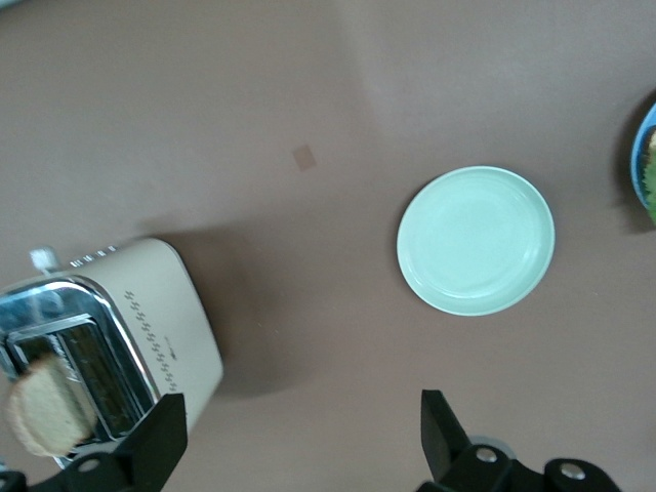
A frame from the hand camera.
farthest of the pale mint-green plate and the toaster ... pale mint-green plate
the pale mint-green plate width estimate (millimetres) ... 199
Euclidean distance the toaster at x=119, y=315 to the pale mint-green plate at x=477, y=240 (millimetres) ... 436
